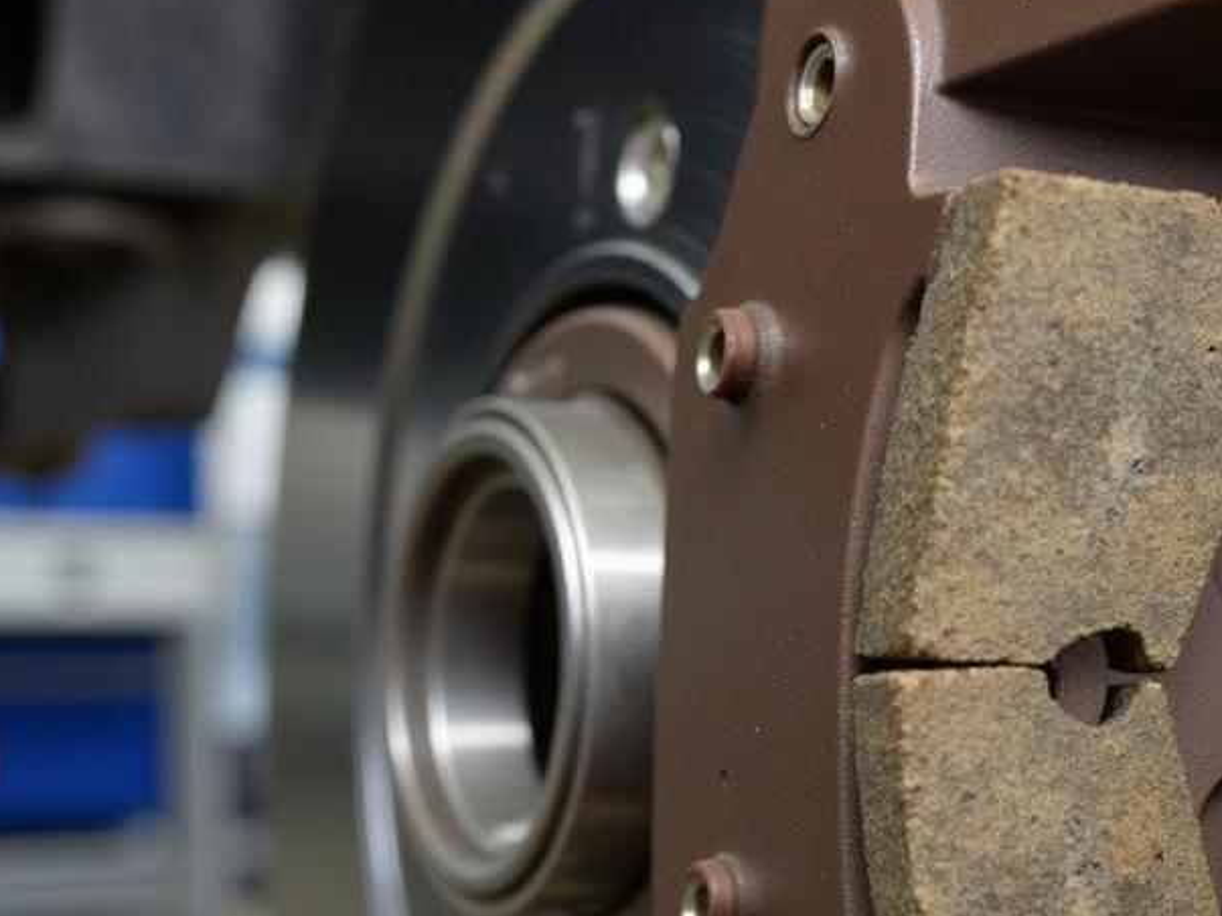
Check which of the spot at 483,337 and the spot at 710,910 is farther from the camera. The more distant is the spot at 483,337.
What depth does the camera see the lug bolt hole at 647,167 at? Somewhere near 52.1 cm.
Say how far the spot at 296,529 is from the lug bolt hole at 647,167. I'd say 16.3 cm.
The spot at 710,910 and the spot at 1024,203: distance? The distance is about 9.1 cm.
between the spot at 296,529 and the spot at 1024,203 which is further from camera The spot at 296,529 is further.
